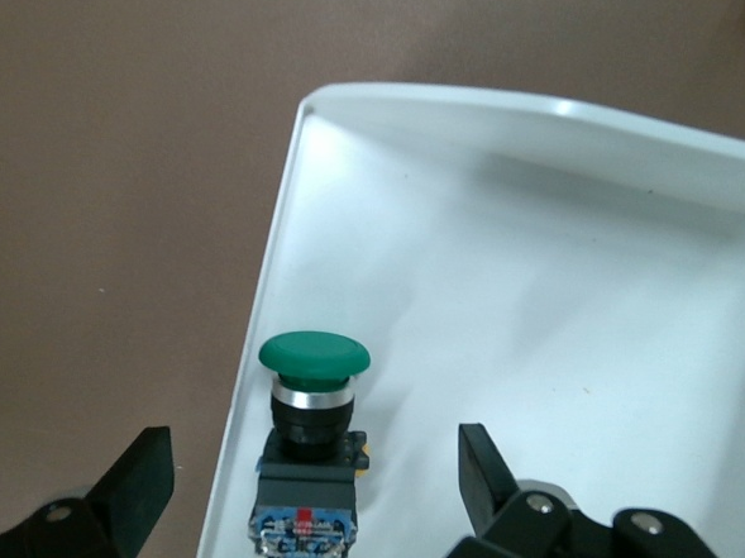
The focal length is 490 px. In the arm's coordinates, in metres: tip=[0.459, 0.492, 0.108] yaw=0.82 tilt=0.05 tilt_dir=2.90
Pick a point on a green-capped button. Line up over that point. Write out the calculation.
Green-capped button: at (314, 361)
Where the gripper would land: (314, 434)
Gap right in the picture ≈ -0.001 m
Gap up in the picture ≈ 0.025 m
Picture right, in the arm's axes = (cos(yaw), sin(yaw)) = (cos(0.82), sin(0.82)) = (0.682, 0.731)
Picture up, in the arm's axes = (-sin(yaw), cos(yaw)) = (-0.731, 0.682)
Move = gap right × picture right + gap up × picture up = -0.001 × (0.682, 0.731) + 0.025 × (-0.731, 0.682) = (-0.019, 0.016) m
Target = tip + move = (0.459, 0.492) + (-0.019, 0.016) = (0.440, 0.508) m
Length of the move = √((-0.019)² + 0.016²) = 0.025 m
Lined up already (within 0.02 m)? 0.025 ≥ 0.02, so no
